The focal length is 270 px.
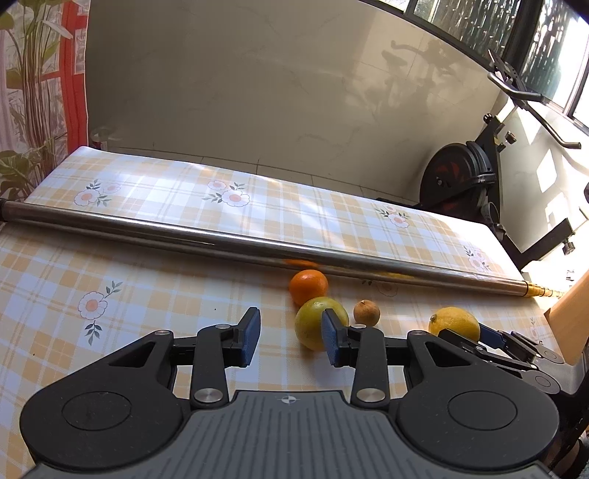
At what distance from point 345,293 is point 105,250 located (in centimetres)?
27.6

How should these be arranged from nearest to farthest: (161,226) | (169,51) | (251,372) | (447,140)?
(251,372) → (161,226) → (169,51) → (447,140)

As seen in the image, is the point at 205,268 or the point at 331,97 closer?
the point at 205,268

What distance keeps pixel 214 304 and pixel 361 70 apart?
1438mm

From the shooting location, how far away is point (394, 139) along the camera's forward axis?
1.441 metres

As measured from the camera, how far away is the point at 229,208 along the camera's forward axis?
0.360 metres

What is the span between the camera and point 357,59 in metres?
1.151

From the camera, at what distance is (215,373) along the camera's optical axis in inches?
2.78

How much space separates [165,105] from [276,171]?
792 mm

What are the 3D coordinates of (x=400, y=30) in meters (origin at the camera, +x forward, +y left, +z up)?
(0.994, -0.571, 1.126)

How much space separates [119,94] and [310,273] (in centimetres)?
171.3

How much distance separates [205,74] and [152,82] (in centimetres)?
32.8

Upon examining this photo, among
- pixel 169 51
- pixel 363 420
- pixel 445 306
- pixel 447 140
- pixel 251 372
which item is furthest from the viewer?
pixel 447 140

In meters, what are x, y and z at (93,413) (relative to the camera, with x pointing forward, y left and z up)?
(0.045, 0.047, -0.039)

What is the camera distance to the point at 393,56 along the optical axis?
111.1cm

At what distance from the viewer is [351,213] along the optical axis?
42.6 centimetres

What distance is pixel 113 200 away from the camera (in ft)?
1.047

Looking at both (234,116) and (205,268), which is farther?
(234,116)

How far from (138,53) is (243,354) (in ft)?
5.677

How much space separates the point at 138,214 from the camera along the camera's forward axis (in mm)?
311

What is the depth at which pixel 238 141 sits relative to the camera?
1509mm

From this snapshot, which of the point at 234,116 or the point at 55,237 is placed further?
the point at 234,116

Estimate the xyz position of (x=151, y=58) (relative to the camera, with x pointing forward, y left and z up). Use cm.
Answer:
(112.0, 76.9, 107.0)
